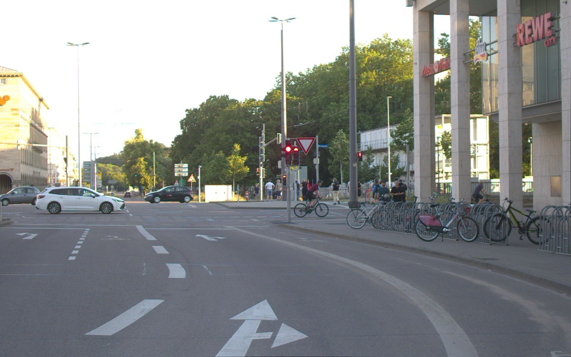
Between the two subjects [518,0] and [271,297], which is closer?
[271,297]

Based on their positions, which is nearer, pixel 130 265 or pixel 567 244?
pixel 130 265

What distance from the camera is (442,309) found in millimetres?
11588

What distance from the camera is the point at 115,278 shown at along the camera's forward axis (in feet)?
48.8

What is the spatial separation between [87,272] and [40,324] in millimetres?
5909

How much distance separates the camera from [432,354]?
8460 millimetres

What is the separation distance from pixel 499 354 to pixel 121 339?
3324 millimetres

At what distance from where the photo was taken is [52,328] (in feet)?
31.7

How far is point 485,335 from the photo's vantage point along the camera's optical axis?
9.56m

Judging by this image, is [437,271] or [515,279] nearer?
[515,279]

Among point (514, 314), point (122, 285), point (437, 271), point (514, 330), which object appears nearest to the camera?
point (514, 330)

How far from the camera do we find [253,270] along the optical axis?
55.2 feet

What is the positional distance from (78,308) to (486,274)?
771 centimetres

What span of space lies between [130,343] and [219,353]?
84cm

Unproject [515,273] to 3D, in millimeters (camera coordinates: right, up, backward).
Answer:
(3786, -1604, -16662)

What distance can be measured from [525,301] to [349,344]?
431 cm

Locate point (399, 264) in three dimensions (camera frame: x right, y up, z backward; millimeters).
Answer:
(2135, -1632, -18790)

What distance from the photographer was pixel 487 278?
16.0 metres

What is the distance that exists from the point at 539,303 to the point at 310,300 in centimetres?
278

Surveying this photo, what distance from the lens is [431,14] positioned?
44.9 meters

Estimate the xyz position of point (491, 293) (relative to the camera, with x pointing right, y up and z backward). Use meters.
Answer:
(2.77, -1.57, -13.57)

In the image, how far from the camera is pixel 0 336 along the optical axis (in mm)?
9182

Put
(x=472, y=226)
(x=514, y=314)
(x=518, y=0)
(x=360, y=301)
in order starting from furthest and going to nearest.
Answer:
(x=518, y=0) > (x=472, y=226) > (x=360, y=301) > (x=514, y=314)
